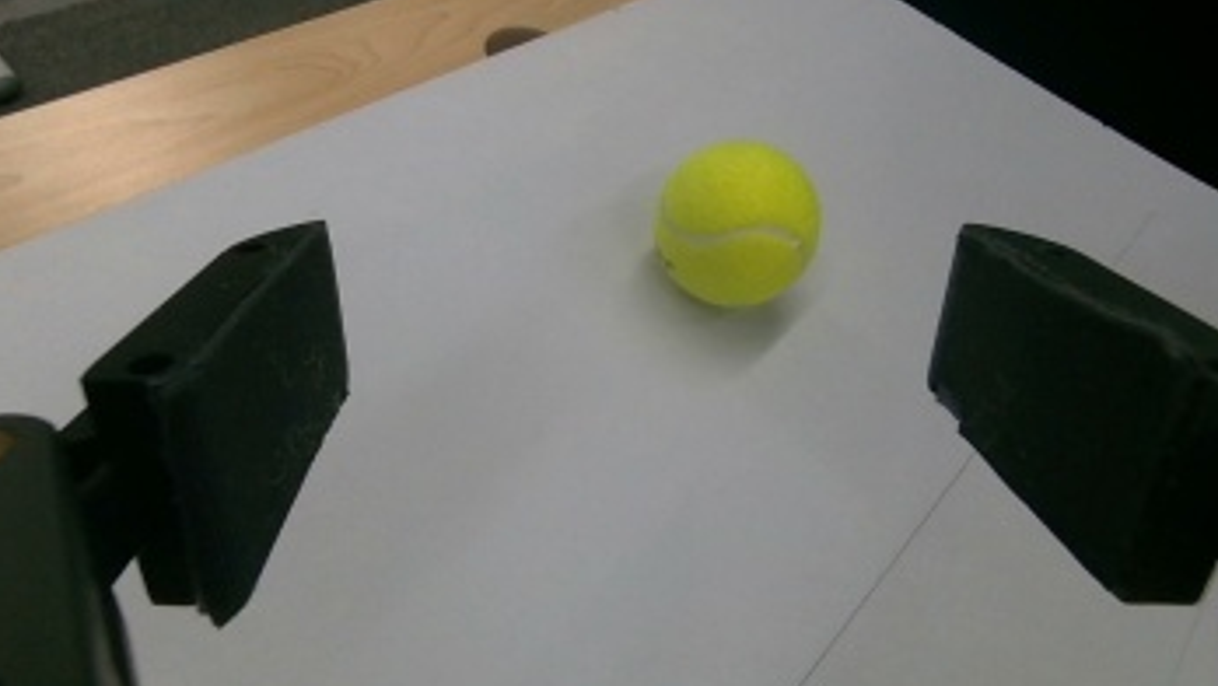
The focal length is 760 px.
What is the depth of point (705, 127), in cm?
40.2
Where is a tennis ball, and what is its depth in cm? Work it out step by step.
Pixel: (736, 225)
Endpoints: (663, 260), (810, 187)
Apparent size = sqrt((810 - 663)**2 + (260 - 187)**2) = 164 px
Actual size ~ 6.2 cm
Distance from the camera = focal length * actual size / apparent size = 760 * 6.2 / 164 = 28.7 cm
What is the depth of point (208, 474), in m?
0.072
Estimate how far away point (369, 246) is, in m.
0.313
